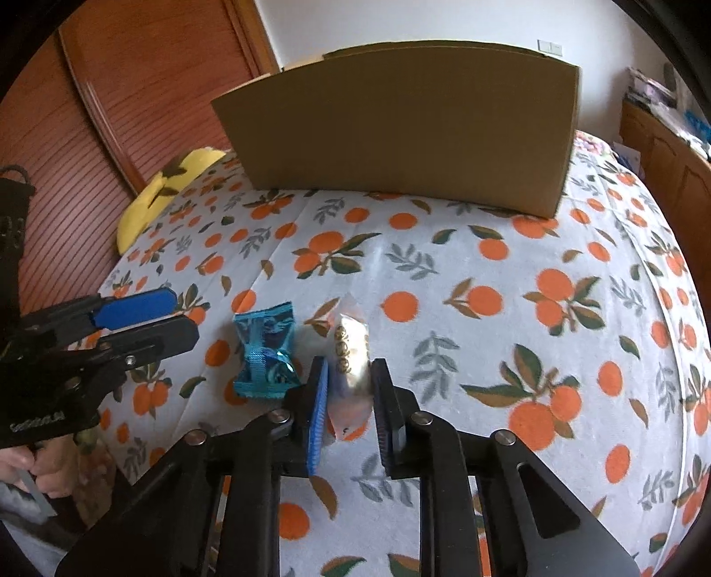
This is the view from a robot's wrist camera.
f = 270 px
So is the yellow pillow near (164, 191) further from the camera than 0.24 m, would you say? yes
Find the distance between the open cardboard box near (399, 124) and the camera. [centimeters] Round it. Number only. 16
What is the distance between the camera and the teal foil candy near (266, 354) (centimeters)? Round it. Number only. 13
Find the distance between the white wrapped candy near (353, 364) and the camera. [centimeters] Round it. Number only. 11
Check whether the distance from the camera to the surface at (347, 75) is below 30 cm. yes
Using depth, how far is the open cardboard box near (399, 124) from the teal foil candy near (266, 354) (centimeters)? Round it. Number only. 17
